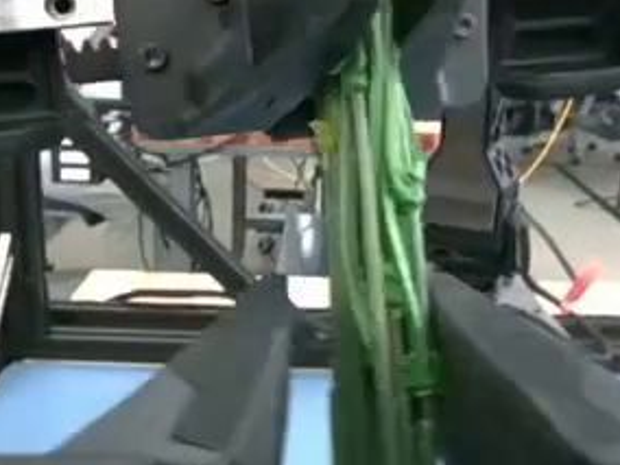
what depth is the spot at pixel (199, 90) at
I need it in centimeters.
13.4 cm
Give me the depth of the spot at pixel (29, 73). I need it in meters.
0.159 m
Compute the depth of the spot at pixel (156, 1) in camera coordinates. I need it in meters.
0.132 m
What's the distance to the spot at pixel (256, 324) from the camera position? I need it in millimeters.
86 mm
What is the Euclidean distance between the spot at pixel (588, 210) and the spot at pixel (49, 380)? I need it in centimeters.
359.3 cm
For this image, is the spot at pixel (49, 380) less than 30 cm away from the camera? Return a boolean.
False
